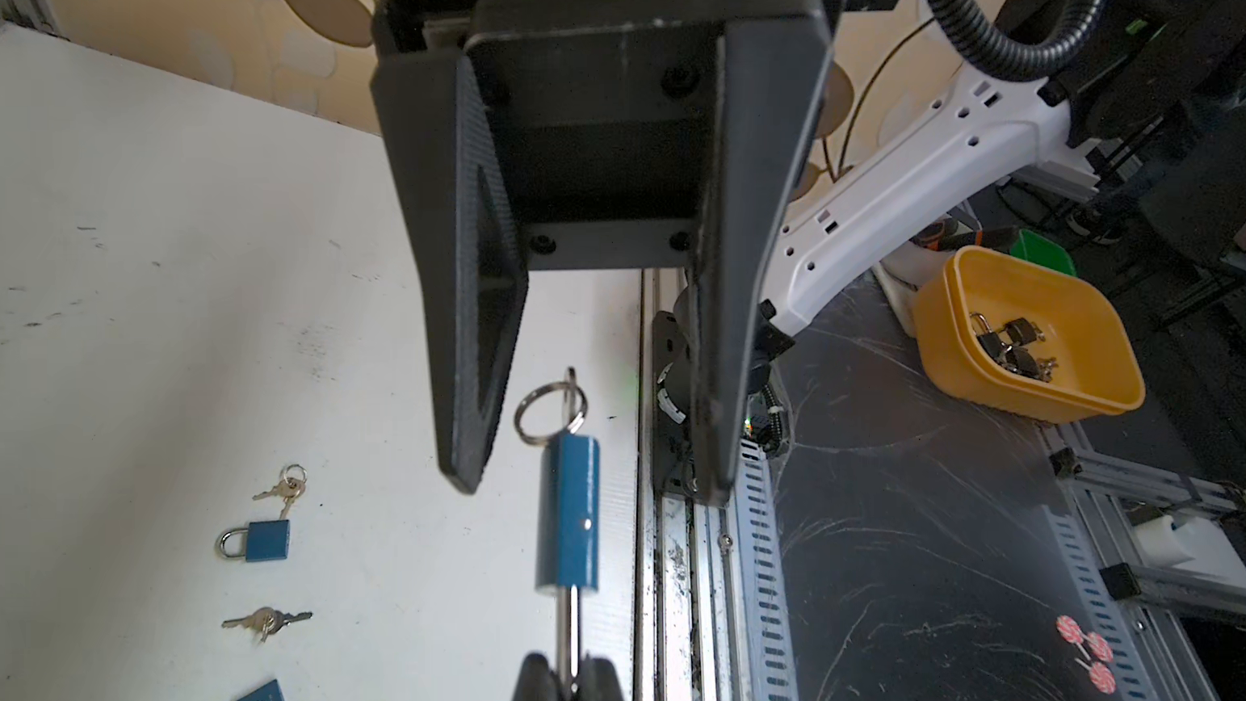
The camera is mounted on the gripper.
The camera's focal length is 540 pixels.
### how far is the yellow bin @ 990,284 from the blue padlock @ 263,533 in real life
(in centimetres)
Best guess: 81.0 centimetres.

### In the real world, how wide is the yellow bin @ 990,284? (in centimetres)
roughly 25.8 centimetres

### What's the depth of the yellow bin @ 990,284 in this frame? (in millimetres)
About 664 millimetres.

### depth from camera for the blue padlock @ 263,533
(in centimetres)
Looks like 36.9 centimetres.

